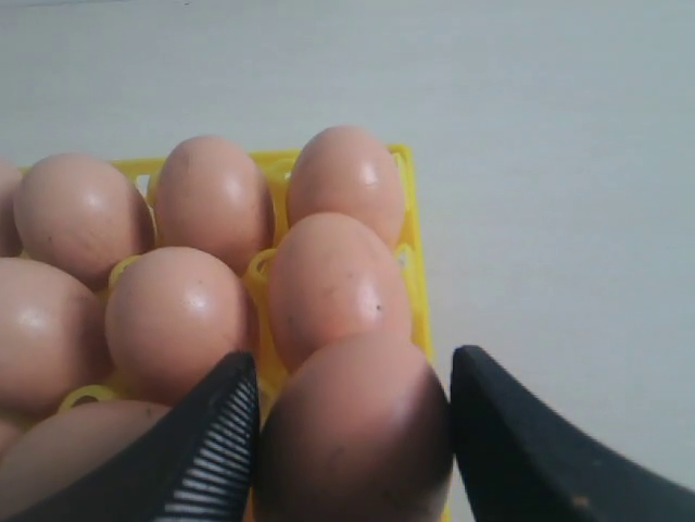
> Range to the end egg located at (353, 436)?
Depth: 9.8 cm.
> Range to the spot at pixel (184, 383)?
Depth: 14.4 cm.
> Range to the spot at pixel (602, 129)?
Depth: 27.8 cm.
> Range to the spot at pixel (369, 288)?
Depth: 14.2 cm.
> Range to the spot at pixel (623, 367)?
Depth: 19.5 cm.
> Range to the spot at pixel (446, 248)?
Depth: 23.7 cm.
